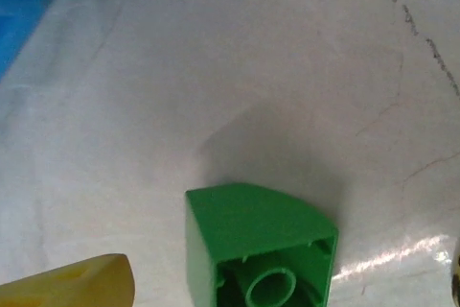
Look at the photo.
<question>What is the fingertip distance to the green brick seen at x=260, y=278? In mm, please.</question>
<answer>9 millimeters</answer>
